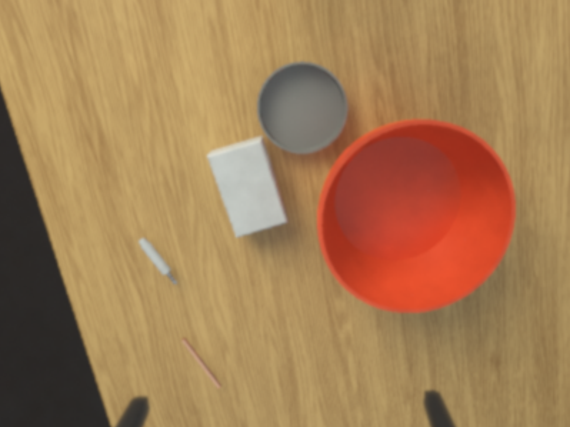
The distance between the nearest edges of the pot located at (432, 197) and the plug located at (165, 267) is 0.145 metres.
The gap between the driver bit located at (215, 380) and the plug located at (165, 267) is 0.057 metres.
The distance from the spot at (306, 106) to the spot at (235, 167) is 0.081 metres.
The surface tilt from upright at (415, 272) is 24°.
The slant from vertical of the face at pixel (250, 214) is 90°.
